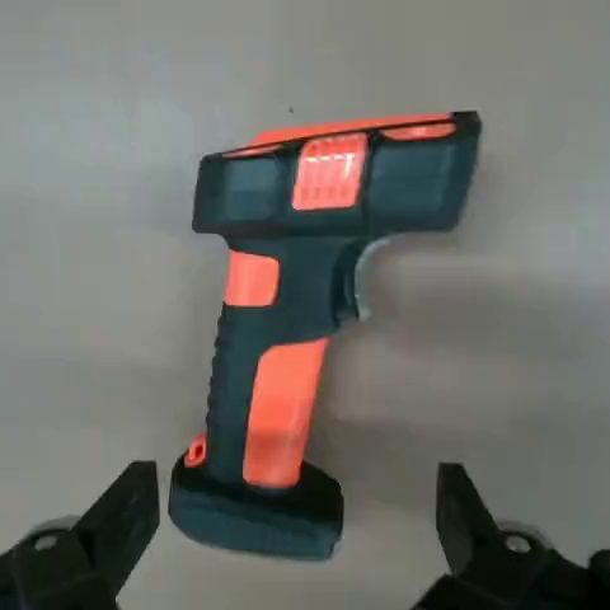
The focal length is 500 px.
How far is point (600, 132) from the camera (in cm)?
21.5
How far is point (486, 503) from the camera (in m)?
0.24
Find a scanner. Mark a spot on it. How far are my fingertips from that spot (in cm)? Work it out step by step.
Where the fingertips would meet: pixel (300, 472), depth ≈ 15.6 cm
Scanner: pixel (286, 318), depth ≈ 17.8 cm
Forward = object depth − fingertip depth = 17.8 − 15.6 = 2.2 cm
Right of the fingertips ≈ -0.6 cm
Down from the fingertips ≈ -4.8 cm
Distance = √(forward² + right² + down²) = √(2.2² + (-0.6)² + (-4.8)²) = 5.3 cm
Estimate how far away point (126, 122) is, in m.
0.22
